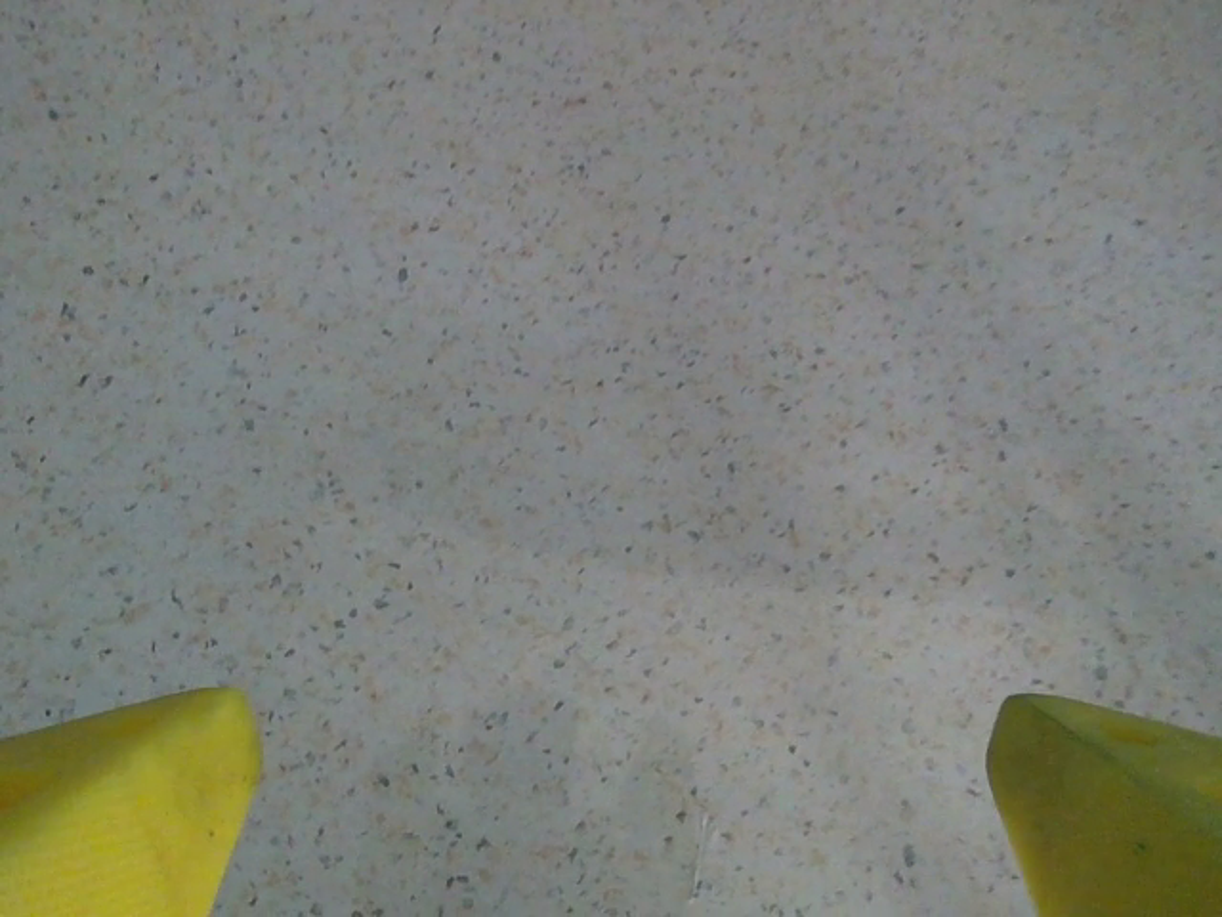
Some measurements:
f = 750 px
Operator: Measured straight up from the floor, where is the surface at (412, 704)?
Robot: 0.0 inches
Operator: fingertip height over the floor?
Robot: 4.7 inches
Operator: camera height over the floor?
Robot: 8.6 inches
